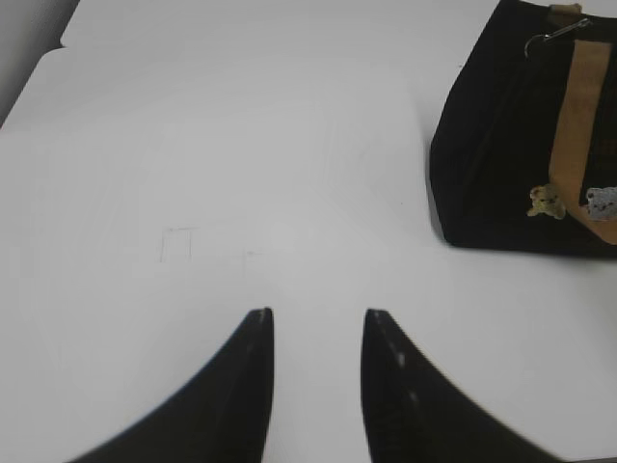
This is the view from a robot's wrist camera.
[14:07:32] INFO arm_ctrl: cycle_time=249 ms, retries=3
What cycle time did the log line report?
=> 249 ms
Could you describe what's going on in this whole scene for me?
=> A mostly bare white surface fills the view, with a black bag-like item at the upper right that has a brown strip and small animal-shaped decorations. Two dark gripper fingers reach in from the bottom edge. Nothing is held between them.
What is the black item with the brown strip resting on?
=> A white surface
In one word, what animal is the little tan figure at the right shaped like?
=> Bear
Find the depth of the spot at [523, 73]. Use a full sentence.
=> By my estimate, the spot at [523, 73] is 10.5 in from the camera.
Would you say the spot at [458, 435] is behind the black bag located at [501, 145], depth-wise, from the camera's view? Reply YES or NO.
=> NO
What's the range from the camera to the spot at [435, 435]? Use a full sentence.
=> The spot at [435, 435] appears at a camera distance of 2.7 in.
